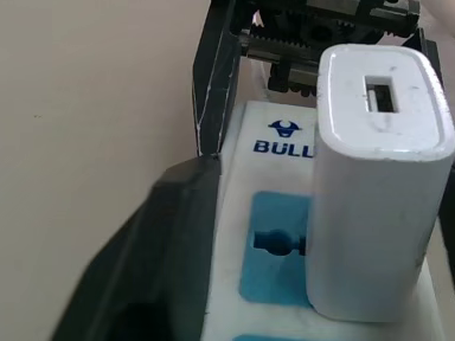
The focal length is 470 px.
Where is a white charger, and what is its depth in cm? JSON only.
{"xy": [380, 193], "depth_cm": 7.9}
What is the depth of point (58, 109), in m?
0.235
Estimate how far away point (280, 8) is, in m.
0.175
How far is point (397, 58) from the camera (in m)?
0.102
